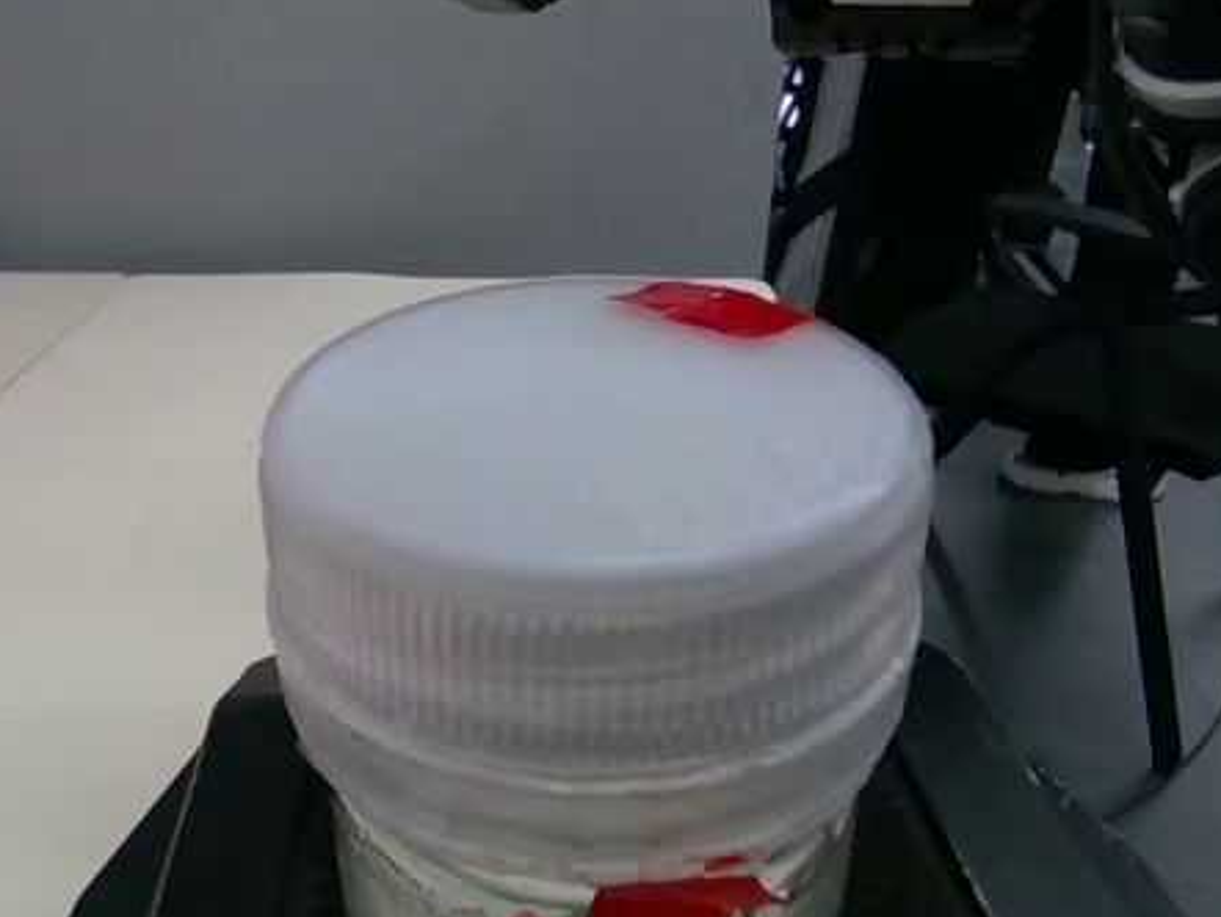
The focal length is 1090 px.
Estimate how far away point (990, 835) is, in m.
0.060
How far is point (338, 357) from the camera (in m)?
0.065
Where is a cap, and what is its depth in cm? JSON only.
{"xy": [592, 669], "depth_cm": 5.2}
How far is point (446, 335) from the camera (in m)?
0.067
